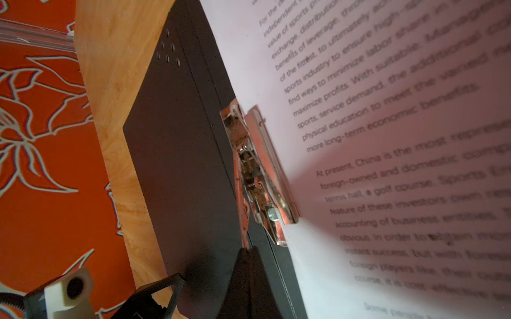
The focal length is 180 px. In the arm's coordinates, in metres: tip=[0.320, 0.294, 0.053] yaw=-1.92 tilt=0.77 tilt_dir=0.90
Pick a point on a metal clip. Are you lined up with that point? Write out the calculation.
Metal clip: at (259, 175)
Going straight down, the gripper lands at: (280, 227)
Gap right in the picture ≈ -0.016 m
Gap up in the picture ≈ 0.030 m
Picture right, in the arm's axes = (cos(yaw), sin(yaw)) = (cos(-1.92), sin(-1.92)) = (-0.342, -0.940)
Picture up, in the arm's axes = (-sin(yaw), cos(yaw)) = (0.940, -0.342)
Move = gap right × picture right + gap up × picture up = -0.016 × (-0.342, -0.940) + 0.030 × (0.940, -0.342) = (0.034, 0.005) m
New position = tip + move = (0.320, 0.294) + (0.034, 0.005) = (0.354, 0.299) m
Length of the move = √(0.034² + 0.005²) = 0.034 m
Lined up (within 0.02 m)? 0.034 ≥ 0.02, so no
